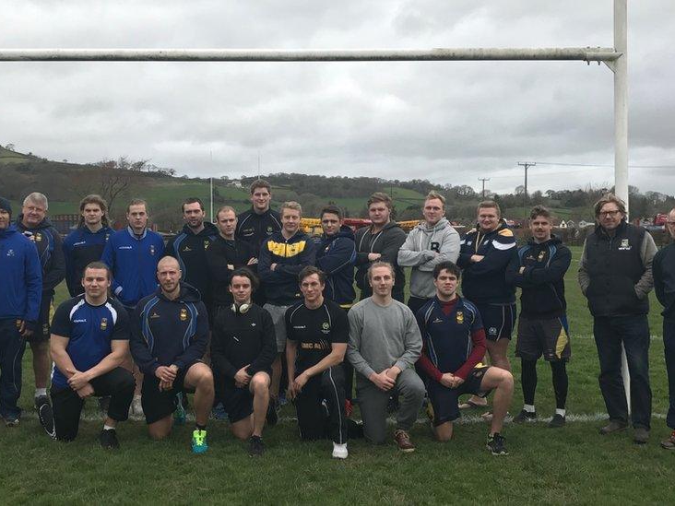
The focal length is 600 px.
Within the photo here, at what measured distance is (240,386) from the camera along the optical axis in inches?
185

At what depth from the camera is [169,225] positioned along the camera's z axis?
2410 centimetres

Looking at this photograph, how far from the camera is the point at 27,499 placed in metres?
3.61

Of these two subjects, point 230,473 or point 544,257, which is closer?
point 230,473

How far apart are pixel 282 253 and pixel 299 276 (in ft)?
1.67

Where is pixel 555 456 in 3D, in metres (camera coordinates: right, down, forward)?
(1.58, 1.48, 4.47)

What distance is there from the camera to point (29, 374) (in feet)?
23.0

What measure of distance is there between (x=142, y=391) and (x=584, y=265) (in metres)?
3.81

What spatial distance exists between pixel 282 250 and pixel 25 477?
2.61 metres

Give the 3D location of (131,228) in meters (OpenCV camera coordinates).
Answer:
(-1.90, -0.23, 5.48)

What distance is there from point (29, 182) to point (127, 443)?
195ft

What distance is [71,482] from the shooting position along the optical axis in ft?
12.7

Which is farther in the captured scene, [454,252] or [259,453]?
[454,252]

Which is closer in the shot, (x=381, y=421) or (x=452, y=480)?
(x=452, y=480)

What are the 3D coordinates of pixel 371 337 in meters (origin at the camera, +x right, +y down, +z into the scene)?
(0.26, 0.68, 4.83)

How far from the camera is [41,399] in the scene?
524 centimetres

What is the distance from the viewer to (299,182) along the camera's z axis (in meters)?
40.0

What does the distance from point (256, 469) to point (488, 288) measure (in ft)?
8.64

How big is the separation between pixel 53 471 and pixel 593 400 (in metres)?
4.92

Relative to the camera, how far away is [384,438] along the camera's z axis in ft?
15.7

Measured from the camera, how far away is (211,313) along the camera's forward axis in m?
5.60
